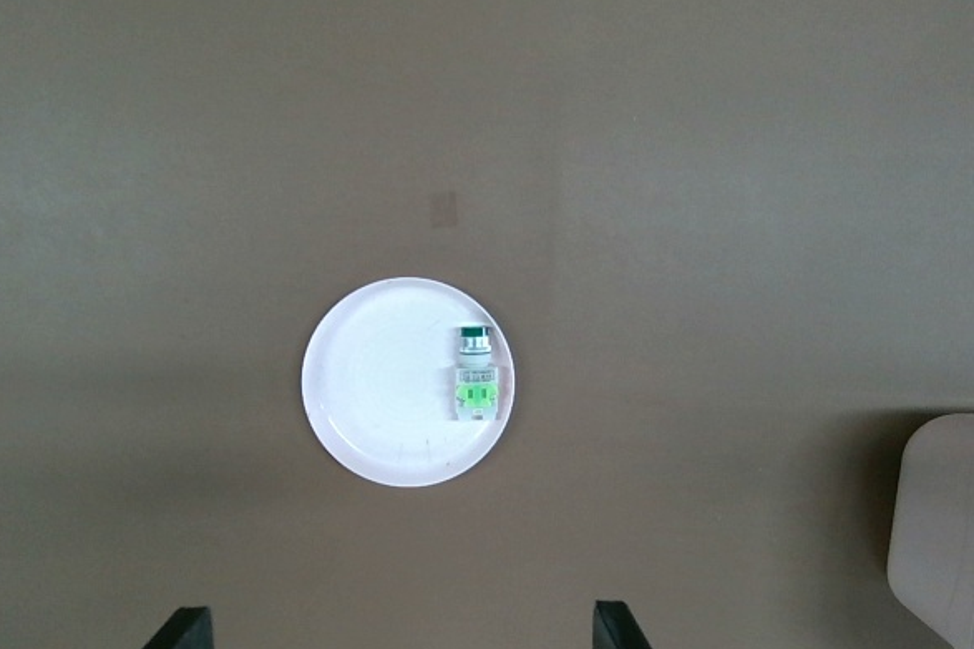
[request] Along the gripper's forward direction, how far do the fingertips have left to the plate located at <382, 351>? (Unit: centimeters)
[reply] Something like 41.0 cm.
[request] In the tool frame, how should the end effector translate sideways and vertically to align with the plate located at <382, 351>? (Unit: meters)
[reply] Move 0.049 m left and 0.047 m up.
